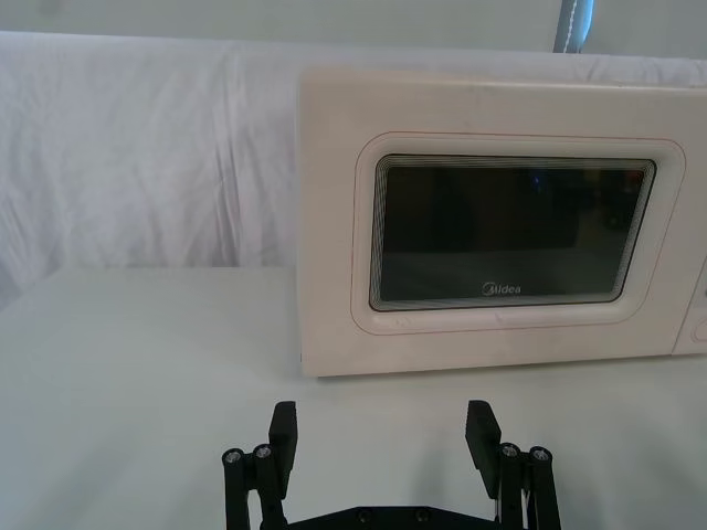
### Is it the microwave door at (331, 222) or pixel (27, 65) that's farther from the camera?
pixel (27, 65)

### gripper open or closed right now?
Open, fingers spread apart

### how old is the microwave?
Can't tell its age from this photo.

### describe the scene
A pale Midea microwave with its door shut sits on a white surface, toward the right of the view. A wrinkled white cloth hangs behind it, and two black gripper fingers reach in from the bottom edge.

